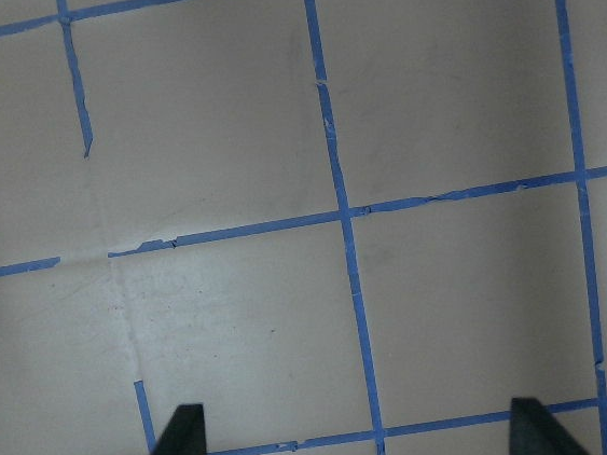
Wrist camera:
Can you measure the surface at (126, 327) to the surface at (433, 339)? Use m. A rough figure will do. 0.33
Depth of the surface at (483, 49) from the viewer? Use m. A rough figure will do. 0.49
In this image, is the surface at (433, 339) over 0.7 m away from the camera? no
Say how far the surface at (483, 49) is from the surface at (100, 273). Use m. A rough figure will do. 0.45
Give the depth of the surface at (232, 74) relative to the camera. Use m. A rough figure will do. 0.51
